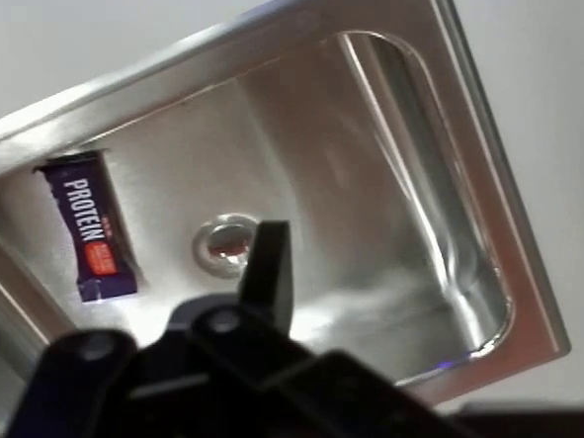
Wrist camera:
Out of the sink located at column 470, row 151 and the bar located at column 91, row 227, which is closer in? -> The sink.
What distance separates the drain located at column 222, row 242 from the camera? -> About 65.4 cm.
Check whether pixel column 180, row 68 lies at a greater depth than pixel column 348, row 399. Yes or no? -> Yes
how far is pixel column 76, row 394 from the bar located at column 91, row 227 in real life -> Around 52.9 cm, point to point.
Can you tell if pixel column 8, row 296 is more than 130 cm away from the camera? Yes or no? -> No
